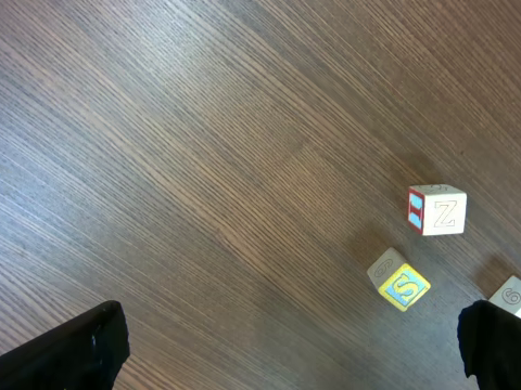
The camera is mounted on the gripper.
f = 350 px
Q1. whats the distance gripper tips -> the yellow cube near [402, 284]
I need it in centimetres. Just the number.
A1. 17.8

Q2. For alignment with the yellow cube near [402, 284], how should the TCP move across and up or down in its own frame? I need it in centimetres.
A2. right 7.5 and down 9.7

